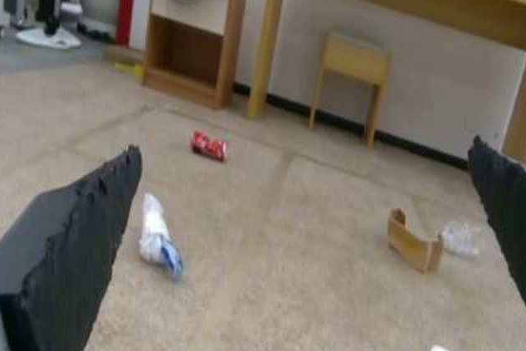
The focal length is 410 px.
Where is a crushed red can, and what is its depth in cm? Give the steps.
Location: (215, 148)
Edges: (191, 139), (227, 152)
Apparent size = √((227 − 191)² + (152 − 139)²) = 38 px
Physical size ≈ 12.9 cm
Distance from the camera = focal length × physical size ÷ apparent size = 410 × 12.9 ÷ 38 = 139.2 cm
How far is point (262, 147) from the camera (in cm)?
167.1
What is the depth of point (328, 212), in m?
1.282
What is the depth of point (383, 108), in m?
2.336
